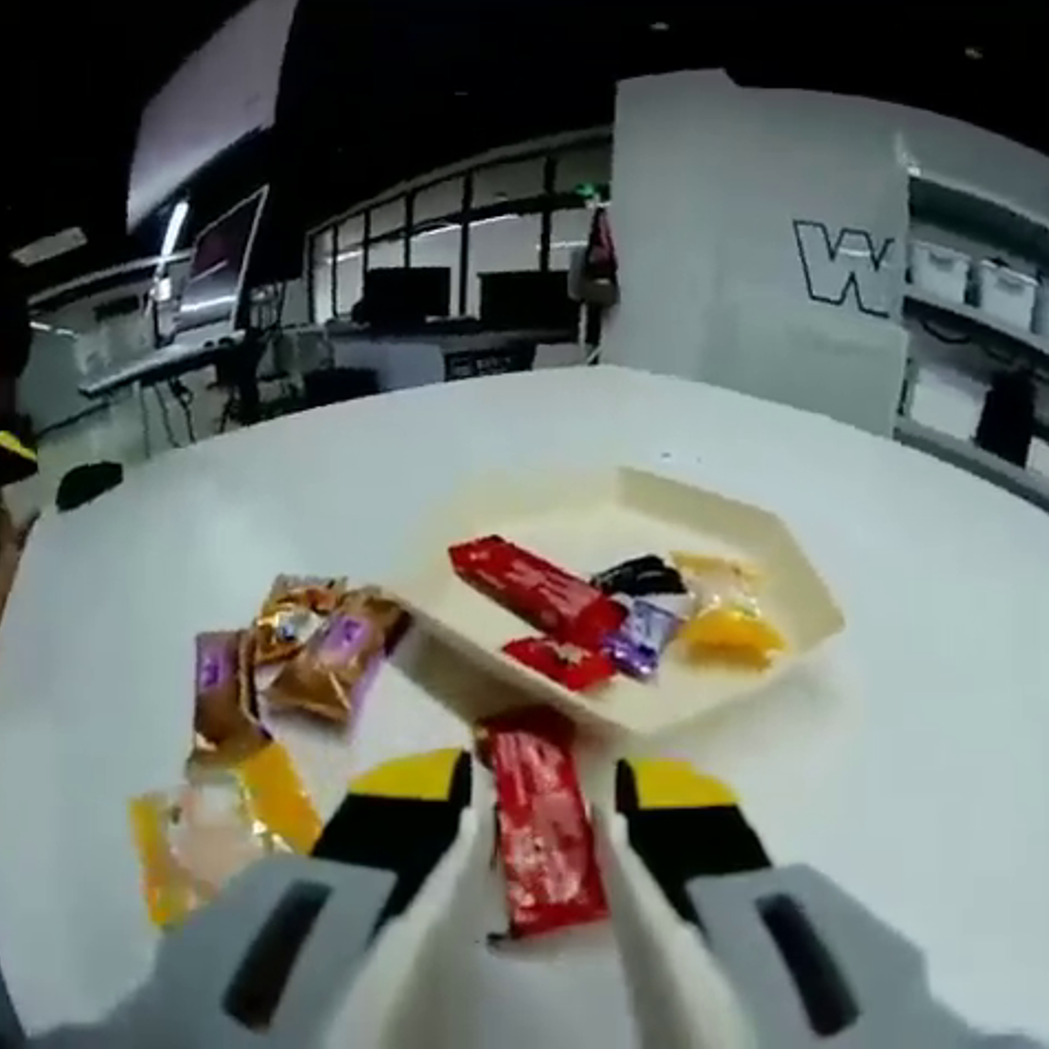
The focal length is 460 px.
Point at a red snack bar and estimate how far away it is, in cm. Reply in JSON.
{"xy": [555, 601], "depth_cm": 20.1}
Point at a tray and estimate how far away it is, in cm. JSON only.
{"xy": [586, 520], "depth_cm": 30.4}
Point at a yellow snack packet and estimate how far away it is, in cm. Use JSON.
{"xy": [202, 829], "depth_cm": 9.2}
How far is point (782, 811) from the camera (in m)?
0.128
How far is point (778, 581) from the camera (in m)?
0.227
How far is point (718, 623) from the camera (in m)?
0.187
